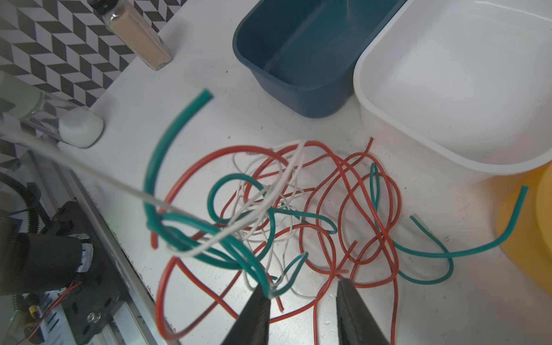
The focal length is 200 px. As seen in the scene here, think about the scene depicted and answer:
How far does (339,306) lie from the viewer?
82 millimetres

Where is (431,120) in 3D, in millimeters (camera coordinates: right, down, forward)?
(172, -54, 205)

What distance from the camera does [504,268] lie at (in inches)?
5.53

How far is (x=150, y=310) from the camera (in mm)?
255

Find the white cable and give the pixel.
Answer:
(87, 171)

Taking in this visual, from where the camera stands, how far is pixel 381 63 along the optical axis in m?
0.220

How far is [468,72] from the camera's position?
0.207 m

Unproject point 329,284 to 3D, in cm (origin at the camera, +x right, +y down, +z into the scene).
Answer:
(5.4, 10.3, 19.0)

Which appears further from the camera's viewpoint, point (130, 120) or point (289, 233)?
point (130, 120)

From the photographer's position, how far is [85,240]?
302 millimetres

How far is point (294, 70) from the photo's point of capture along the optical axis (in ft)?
1.037

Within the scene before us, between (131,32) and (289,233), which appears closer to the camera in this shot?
(289,233)

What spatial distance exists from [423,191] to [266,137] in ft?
0.643

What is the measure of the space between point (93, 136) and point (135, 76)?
0.148m

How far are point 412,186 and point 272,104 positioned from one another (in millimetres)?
208

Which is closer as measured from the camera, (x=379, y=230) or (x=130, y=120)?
(x=379, y=230)

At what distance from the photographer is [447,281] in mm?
153

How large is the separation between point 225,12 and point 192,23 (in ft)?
0.273
